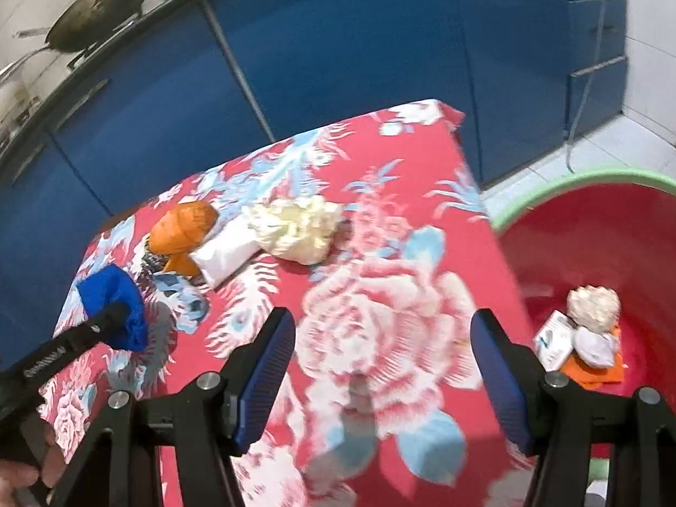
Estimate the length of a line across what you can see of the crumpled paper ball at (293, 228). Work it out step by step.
Actual size ≈ 4.5 cm
Edges: (291, 198), (297, 263)
Size in the image = sqrt((297 - 291)^2 + (263 - 198)^2) = 65 px
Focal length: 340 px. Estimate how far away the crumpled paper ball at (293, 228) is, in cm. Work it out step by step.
Distance from the camera = focal length * actual size / size in the image = 340 * 4.5 / 65 = 23.5 cm
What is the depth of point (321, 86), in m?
0.589
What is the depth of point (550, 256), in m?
0.325
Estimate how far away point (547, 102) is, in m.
0.868
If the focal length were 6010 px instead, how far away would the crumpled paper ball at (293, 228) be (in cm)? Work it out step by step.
Distance from the camera = focal length * actual size / size in the image = 6010 * 4.5 / 65 = 416.1 cm
